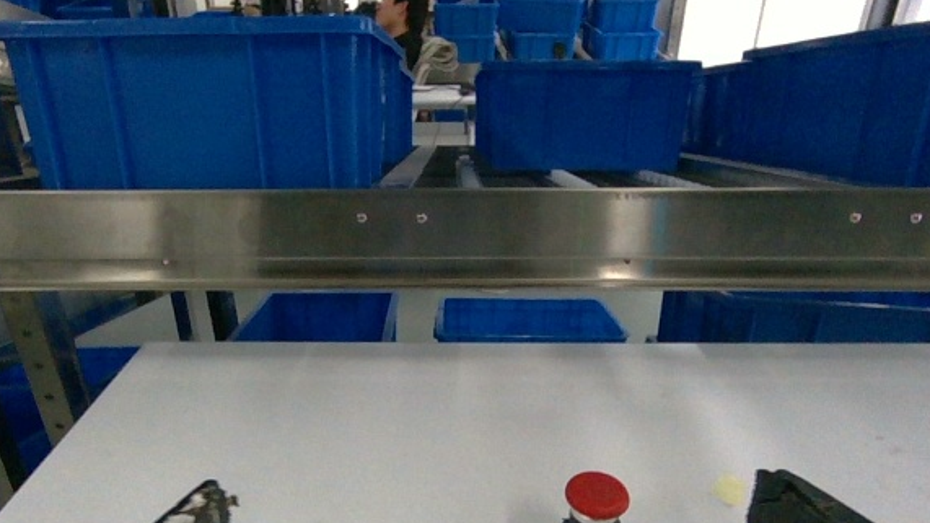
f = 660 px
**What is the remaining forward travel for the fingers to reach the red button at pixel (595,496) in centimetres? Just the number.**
21.6

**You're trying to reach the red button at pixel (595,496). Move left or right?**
right

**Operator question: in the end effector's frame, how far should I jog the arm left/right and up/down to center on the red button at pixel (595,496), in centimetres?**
right: 8.6 and down: 20.4

